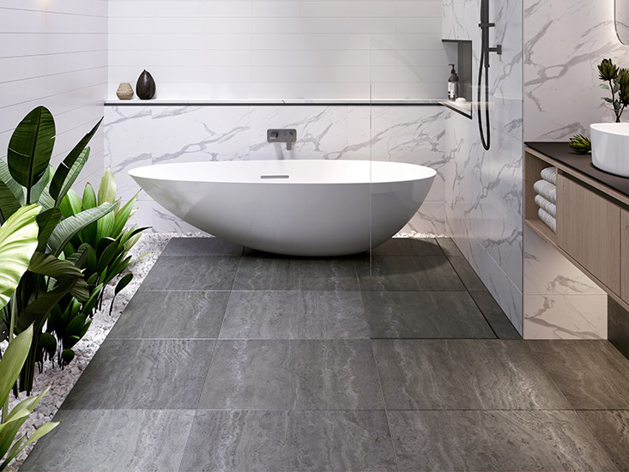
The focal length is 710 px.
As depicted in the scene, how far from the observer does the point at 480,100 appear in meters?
3.72

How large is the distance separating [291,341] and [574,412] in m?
1.39

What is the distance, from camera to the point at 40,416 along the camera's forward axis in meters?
2.78

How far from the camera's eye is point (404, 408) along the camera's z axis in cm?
285

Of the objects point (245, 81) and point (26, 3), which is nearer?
point (26, 3)

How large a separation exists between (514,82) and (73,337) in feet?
7.98

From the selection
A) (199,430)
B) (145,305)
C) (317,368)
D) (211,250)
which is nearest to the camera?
(199,430)

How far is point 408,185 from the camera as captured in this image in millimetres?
3658

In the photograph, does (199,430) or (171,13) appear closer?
(199,430)

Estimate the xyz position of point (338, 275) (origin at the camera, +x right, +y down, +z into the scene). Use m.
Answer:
(0.16, 0.26, 4.59)

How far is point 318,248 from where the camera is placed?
15.9 feet

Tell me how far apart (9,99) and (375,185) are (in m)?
2.02

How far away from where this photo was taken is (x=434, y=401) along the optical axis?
2.92 metres

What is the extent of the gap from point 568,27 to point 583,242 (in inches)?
46.5

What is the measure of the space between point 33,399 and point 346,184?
8.73 feet

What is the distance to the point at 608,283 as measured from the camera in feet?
8.22

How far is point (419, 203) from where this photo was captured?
146 inches

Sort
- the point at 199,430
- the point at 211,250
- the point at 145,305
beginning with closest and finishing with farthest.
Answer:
1. the point at 199,430
2. the point at 145,305
3. the point at 211,250

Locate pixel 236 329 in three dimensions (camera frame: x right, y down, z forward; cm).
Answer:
(-41, 49, 375)

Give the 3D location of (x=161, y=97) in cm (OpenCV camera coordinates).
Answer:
(-129, -117, 598)

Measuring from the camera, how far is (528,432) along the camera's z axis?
265 cm

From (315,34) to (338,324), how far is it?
2997mm

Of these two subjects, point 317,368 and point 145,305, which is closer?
point 317,368
